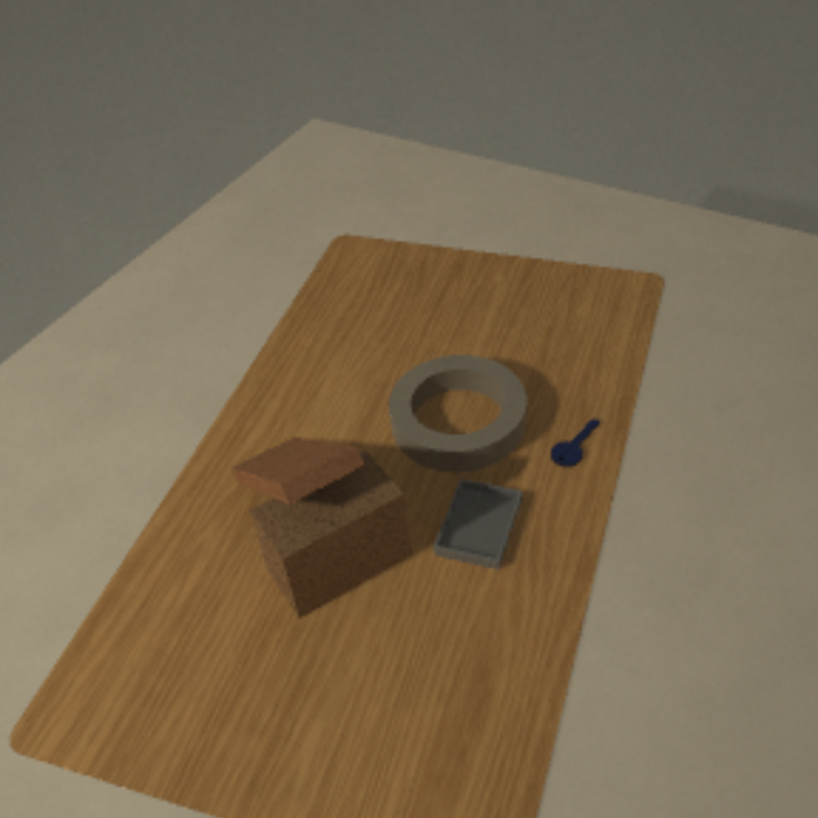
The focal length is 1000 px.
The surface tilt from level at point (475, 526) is 0°.
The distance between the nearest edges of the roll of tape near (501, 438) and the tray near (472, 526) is 1.6 centimetres.
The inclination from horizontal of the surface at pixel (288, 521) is 0°.
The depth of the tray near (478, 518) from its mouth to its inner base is 0.8 centimetres.
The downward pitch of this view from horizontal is 44°.
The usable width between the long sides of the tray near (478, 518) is 4.5 centimetres.
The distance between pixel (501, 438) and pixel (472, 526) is 7.5 centimetres.
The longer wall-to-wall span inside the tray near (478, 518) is 6.3 centimetres.
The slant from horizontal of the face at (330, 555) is 90°.
